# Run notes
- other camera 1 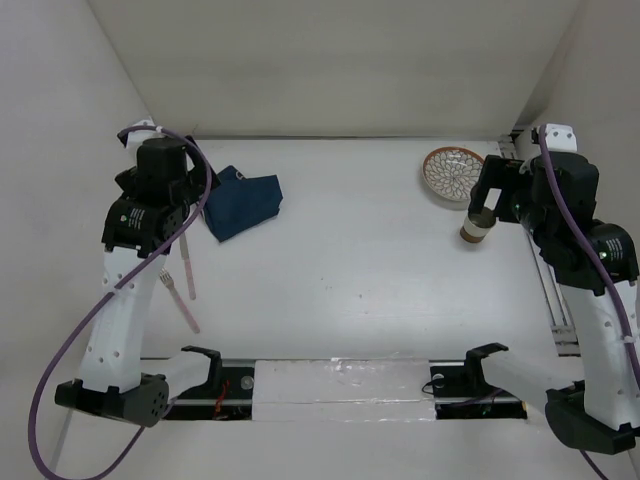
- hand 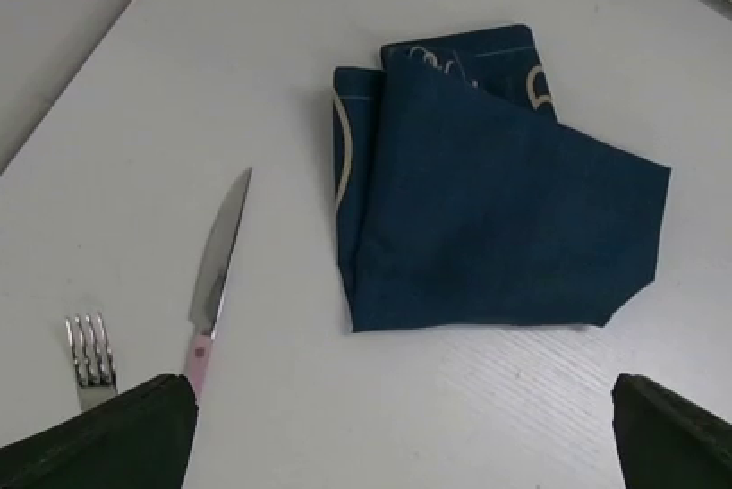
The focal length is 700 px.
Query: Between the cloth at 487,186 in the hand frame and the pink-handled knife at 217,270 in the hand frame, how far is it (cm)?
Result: 19.2cm
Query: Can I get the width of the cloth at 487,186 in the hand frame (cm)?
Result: 22.0cm
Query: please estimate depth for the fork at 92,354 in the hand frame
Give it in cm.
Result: 44.8cm
